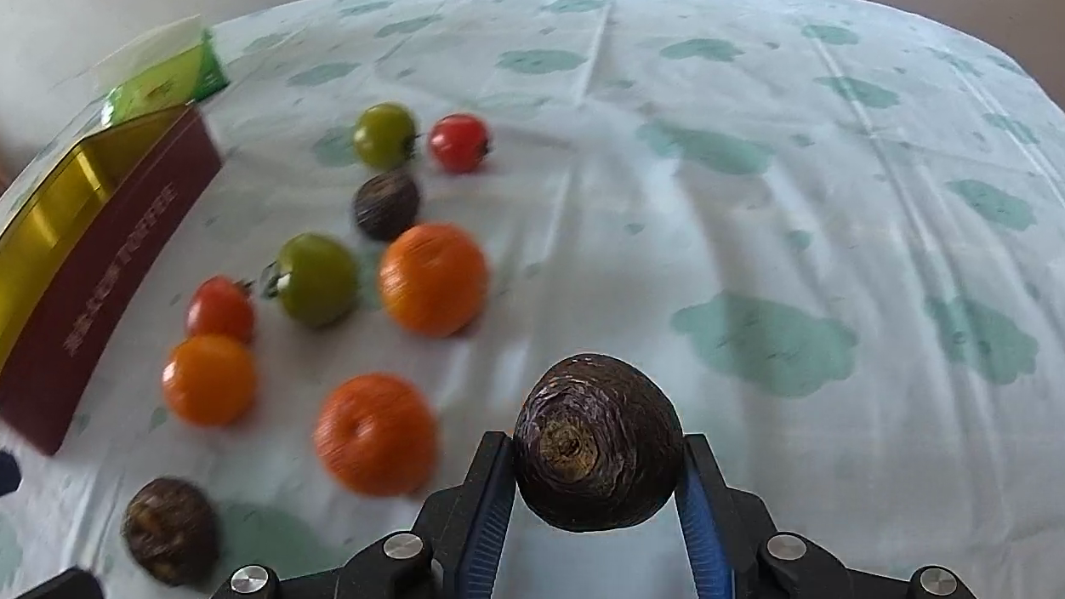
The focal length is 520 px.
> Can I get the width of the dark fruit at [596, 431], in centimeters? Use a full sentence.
To fit around the dark fruit at [596, 431], the fingers should spread 3.7 centimetres.
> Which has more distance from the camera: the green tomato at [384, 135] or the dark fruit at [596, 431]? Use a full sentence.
Of the two, the dark fruit at [596, 431] and the green tomato at [384, 135], the farther is the green tomato.
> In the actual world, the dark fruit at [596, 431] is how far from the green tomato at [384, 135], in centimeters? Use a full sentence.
As the crow flies, the dark fruit at [596, 431] to the green tomato at [384, 135] is 20.7 centimetres.
